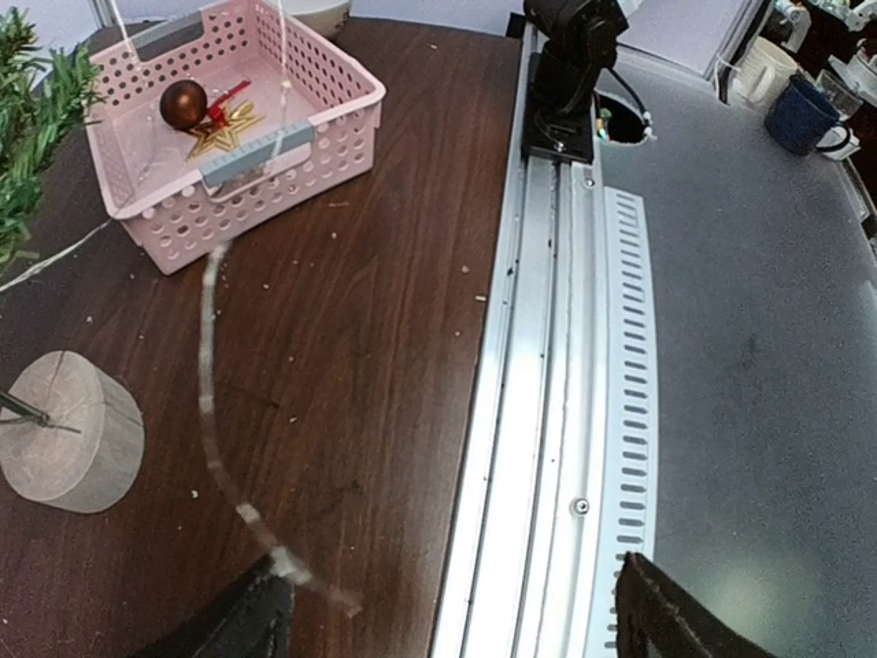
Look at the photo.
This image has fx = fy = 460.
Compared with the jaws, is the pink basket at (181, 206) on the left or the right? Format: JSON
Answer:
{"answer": "left"}
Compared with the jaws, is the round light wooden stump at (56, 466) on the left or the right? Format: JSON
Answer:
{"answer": "left"}
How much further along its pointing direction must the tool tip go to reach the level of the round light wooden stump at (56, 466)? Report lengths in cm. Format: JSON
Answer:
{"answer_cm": 7.7}
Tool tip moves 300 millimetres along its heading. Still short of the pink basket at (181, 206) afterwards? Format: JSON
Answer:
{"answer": false}
